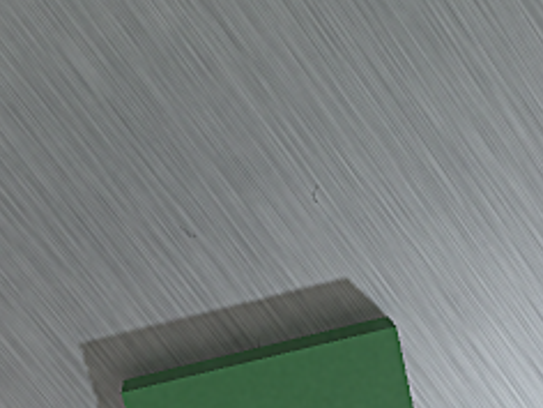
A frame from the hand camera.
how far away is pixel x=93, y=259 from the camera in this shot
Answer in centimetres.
20.1 cm
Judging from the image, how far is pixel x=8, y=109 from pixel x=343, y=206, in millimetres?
86 mm
